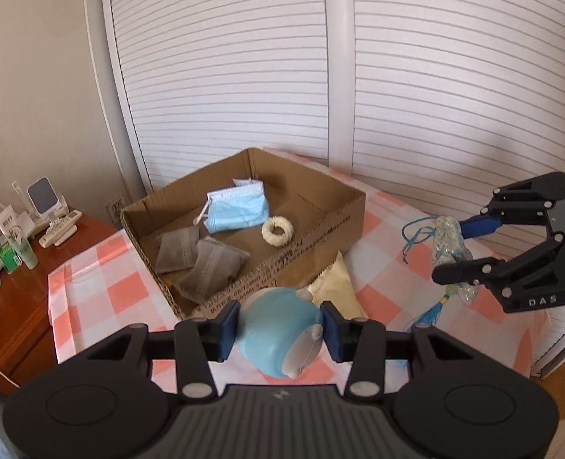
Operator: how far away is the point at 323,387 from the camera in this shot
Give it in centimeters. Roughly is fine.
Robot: About 6 cm.
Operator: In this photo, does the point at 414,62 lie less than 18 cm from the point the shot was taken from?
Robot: No.
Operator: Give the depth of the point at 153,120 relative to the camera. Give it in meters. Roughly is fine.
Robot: About 0.80 m.
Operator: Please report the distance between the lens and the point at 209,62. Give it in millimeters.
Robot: About 592 mm.
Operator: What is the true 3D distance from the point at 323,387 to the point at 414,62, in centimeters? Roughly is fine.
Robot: About 50 cm.
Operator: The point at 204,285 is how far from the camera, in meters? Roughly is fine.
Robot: About 0.30 m.
